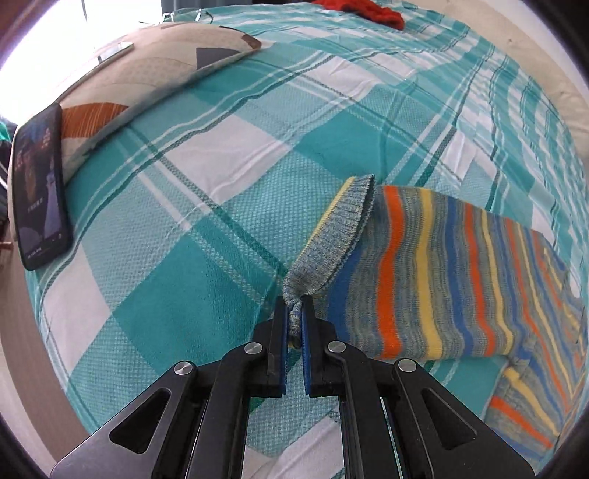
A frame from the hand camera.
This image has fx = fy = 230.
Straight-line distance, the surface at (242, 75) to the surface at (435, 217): 247mm.
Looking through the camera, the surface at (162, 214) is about 134mm away.
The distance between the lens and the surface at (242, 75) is 206mm.
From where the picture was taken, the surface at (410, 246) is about 131mm away.
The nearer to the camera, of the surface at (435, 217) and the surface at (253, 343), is the surface at (253, 343).
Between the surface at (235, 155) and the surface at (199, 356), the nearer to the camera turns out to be the surface at (199, 356).
